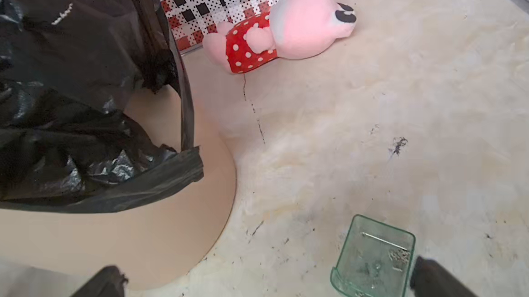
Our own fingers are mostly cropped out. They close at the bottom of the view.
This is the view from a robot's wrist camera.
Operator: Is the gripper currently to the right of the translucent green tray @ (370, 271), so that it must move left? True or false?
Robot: False
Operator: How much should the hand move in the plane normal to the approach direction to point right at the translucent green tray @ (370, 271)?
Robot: Right by 9.1 cm; down by 14.8 cm
